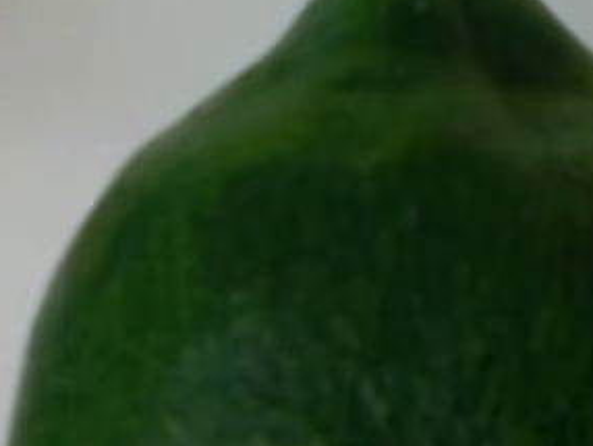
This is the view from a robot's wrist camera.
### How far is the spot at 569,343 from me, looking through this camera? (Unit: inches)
About 2.8 inches.

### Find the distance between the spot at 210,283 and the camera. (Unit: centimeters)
Estimated at 7.7 centimeters.

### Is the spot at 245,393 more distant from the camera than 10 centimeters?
No

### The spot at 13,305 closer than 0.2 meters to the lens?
No

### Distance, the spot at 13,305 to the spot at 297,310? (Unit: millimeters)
Approximately 202 millimeters.

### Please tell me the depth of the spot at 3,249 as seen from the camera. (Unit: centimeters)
26.5 centimeters, roughly.

